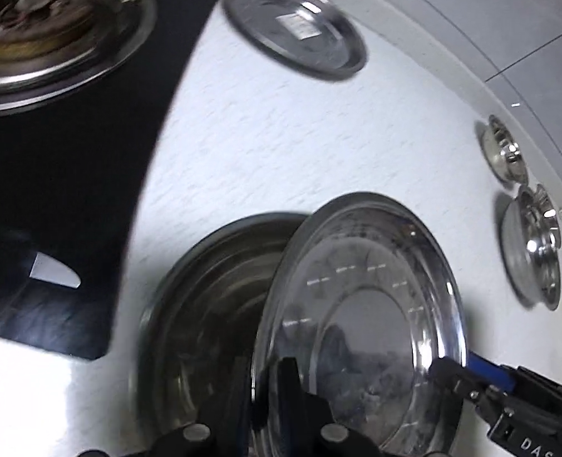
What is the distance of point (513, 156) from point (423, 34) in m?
0.259

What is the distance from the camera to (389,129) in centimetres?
35.3

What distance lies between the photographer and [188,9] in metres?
0.271

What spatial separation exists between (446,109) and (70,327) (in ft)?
1.746

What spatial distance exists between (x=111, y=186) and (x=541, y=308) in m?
0.636

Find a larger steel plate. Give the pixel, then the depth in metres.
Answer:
[193,347], 0.179 metres

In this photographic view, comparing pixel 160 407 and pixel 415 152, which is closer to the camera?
pixel 160 407

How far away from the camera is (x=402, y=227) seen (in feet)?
0.638

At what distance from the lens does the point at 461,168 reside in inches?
16.35

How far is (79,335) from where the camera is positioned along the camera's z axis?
0.502 feet

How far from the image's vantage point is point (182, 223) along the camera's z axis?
208 mm

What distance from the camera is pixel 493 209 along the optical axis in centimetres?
43.5

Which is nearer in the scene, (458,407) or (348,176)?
(458,407)

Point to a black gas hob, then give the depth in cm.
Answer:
(9, 124), 16.5 cm

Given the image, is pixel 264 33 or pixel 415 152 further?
pixel 415 152

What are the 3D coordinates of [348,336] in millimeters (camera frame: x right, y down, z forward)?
(33, 52, 159)

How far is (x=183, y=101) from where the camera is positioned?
0.239 meters

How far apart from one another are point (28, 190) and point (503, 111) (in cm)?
70.1

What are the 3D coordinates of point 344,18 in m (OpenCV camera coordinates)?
(0.082, -0.270, 0.373)
